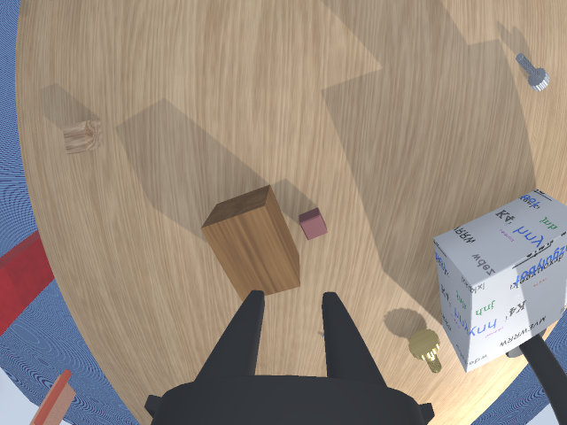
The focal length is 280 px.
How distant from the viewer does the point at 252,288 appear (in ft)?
0.709

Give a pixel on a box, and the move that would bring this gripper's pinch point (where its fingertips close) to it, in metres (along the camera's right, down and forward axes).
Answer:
(503, 277), offset (0.171, 0.010, 0.041)

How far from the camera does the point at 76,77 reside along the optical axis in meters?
0.192

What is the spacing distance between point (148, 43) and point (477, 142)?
298 mm

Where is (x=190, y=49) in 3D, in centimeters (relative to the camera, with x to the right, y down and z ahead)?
(-7.3, -12.9, 18.7)

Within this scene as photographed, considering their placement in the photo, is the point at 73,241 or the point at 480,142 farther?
the point at 73,241

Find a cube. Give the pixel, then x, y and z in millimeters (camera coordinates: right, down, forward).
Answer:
(313, 224), at (24, 10, 224)

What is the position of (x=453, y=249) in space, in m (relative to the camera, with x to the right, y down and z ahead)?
(0.152, 0.033, 0.218)

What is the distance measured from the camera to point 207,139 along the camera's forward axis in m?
0.217

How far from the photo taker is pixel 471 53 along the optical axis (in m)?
0.175

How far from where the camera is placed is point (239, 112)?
208 mm

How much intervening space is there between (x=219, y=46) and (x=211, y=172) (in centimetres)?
10.4

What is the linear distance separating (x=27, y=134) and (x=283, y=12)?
0.968ft

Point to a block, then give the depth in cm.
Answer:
(253, 243), 20.0 cm

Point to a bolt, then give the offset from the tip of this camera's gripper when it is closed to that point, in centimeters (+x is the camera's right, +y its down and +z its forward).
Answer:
(426,348), offset (16.1, 11.6, 13.9)

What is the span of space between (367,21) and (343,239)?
7.36 inches

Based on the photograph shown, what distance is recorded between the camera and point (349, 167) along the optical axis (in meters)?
0.223

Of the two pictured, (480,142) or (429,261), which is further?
(429,261)

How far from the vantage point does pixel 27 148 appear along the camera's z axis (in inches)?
8.64

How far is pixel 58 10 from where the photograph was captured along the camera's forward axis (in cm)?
16.1

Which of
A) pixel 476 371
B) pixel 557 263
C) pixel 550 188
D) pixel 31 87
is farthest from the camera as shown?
pixel 476 371
